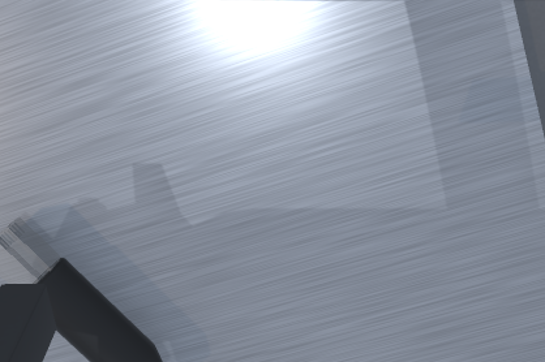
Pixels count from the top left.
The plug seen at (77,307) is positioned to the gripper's left.
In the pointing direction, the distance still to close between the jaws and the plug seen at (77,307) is 0.046 metres.
